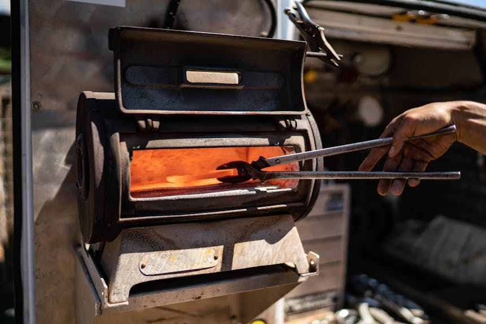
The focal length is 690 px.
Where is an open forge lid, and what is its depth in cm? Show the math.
Pixel: (205, 73)
Edges: (116, 66), (300, 79)
Span in pixels = sqrt((300 - 116)^2 + (79 - 66)^2) = 184 px
Actual span: about 29.4 cm
Depth = focal length * actual span / span in pixels = 690 * 29.4 / 184 = 110.2 cm
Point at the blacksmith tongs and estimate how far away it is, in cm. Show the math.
Pixel: (328, 152)
Edges: (216, 169), (459, 172)
Span in pixels = sqrt((459 - 216)^2 + (172 - 169)^2) = 243 px
Actual span: about 38.3 cm
Depth = focal length * actual span / span in pixels = 690 * 38.3 / 243 = 108.8 cm
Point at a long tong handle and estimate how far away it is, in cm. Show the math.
Pixel: (355, 174)
Edges: (251, 174), (460, 176)
Span in pixels = sqrt((460 - 251)^2 + (176 - 174)^2) = 209 px
Actual span: about 32.6 cm
Depth = focal length * actual span / span in pixels = 690 * 32.6 / 209 = 107.6 cm
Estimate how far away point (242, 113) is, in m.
1.103
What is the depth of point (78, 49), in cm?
125.1
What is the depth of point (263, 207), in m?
1.140
